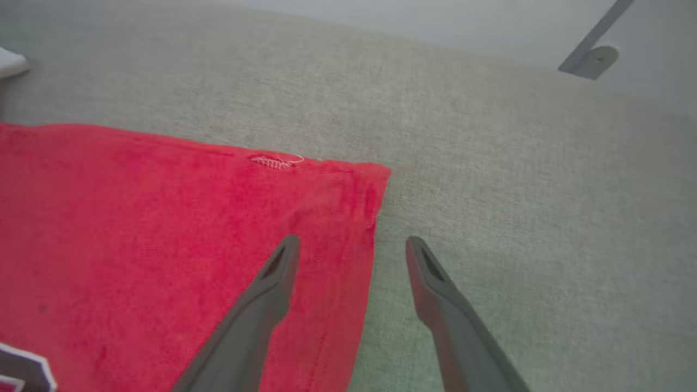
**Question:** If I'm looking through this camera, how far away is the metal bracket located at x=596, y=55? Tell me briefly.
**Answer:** Maybe 13.7 inches.

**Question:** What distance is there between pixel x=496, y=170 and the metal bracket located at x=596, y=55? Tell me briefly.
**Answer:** That's roughly 14.2 inches.

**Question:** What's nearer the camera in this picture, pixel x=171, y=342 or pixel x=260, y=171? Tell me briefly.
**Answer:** pixel x=171, y=342

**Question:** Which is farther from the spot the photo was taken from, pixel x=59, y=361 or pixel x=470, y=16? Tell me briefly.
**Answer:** The more distant is pixel x=470, y=16.

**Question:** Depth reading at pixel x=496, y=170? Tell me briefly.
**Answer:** Looks like 6.5 inches.

